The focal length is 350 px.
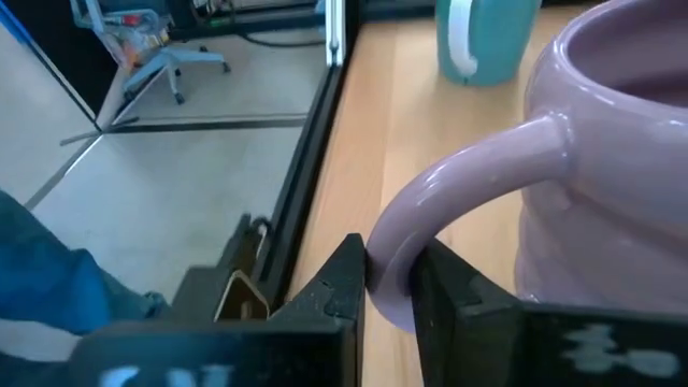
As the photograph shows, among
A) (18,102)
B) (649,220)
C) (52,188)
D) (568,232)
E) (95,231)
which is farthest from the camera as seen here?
(18,102)

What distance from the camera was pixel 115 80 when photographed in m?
2.18

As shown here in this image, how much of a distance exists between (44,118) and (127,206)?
1.10m

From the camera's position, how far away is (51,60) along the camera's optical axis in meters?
1.71

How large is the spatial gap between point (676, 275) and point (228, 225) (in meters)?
1.36

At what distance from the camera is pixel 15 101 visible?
2021 millimetres

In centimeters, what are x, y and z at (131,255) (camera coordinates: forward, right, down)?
(130.6, -79.9, 23.7)

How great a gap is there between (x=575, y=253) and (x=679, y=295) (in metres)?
0.02

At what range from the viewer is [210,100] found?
2008mm

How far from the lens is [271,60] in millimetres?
2238

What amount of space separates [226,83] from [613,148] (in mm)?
2293

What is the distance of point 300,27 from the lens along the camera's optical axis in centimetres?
47.1

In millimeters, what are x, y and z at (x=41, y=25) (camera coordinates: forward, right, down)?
(1655, -1447, -803)

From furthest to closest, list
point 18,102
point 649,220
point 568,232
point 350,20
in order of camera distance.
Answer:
1. point 18,102
2. point 350,20
3. point 568,232
4. point 649,220

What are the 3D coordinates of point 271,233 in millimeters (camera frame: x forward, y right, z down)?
(239, -49, 28)

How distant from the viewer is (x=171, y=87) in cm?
212.7

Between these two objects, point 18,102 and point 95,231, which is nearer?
point 95,231

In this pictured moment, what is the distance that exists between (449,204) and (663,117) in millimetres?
41

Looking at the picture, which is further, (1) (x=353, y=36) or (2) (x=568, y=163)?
(1) (x=353, y=36)

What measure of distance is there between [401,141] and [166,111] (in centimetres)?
207.3

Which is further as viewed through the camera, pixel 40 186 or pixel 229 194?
pixel 40 186

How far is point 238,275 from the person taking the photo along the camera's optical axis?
6.42 inches

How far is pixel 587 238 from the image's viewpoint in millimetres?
85
